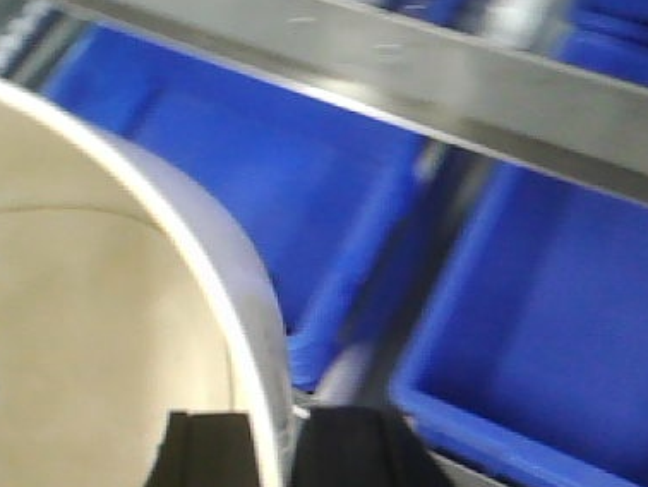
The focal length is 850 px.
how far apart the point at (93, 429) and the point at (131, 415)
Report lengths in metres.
~0.008m

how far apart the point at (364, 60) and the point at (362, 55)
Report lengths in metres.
~0.003m

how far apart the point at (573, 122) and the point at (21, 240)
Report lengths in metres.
~0.371m

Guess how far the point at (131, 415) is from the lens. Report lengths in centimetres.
~17.1cm

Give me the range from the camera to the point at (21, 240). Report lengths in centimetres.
~16.9cm

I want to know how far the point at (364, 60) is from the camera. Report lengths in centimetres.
~50.8cm

